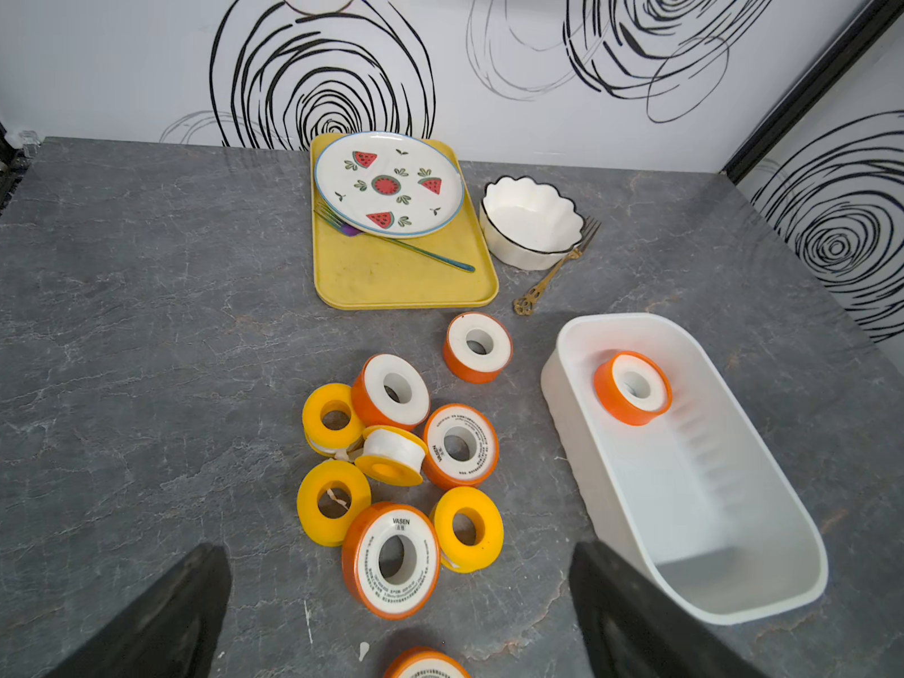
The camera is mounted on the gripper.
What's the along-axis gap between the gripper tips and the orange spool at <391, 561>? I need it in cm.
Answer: About 13.6 centimetres
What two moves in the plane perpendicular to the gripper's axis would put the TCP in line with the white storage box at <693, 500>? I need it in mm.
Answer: Right by 288 millimetres, down by 206 millimetres
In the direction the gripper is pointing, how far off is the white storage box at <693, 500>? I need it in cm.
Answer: About 20.1 centimetres
